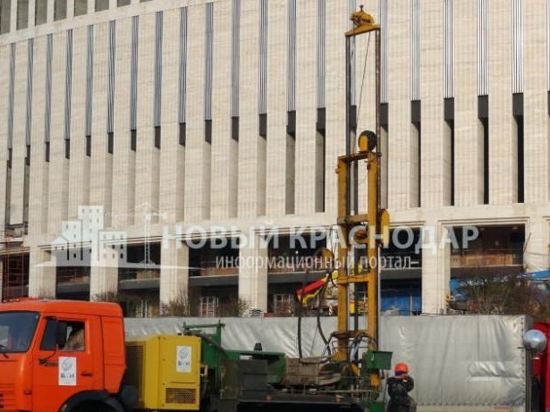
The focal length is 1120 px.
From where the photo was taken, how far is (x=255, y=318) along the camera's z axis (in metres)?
31.7

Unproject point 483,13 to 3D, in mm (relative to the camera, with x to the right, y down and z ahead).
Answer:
(11955, -11028, 65073)

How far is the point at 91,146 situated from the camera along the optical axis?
7609 cm

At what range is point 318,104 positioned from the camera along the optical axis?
224ft

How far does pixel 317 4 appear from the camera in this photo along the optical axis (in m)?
69.0

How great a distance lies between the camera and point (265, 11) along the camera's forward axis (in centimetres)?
7067

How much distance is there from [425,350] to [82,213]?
49.5 metres

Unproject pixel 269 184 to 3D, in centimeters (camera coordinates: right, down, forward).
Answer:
(-33, -133, 6963)

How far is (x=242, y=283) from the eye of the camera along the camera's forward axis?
68250 mm

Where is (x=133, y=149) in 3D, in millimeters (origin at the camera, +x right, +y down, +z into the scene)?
(-9407, -3749, 74876)

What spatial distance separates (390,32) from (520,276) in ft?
57.7

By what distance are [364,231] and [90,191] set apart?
5478 cm

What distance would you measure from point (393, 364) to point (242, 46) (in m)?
44.1

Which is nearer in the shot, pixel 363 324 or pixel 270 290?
pixel 363 324

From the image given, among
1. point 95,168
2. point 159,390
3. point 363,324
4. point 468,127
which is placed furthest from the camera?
point 95,168

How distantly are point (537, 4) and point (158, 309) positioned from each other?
2917cm

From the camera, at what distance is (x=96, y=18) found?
77022 millimetres

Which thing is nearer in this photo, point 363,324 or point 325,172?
point 363,324

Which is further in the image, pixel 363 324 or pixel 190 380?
pixel 363 324

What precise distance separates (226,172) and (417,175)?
1199 cm

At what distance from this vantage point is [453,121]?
6532 cm

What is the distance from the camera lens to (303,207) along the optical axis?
6843cm

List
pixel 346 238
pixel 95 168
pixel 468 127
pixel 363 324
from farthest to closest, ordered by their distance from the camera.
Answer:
pixel 95 168, pixel 468 127, pixel 363 324, pixel 346 238
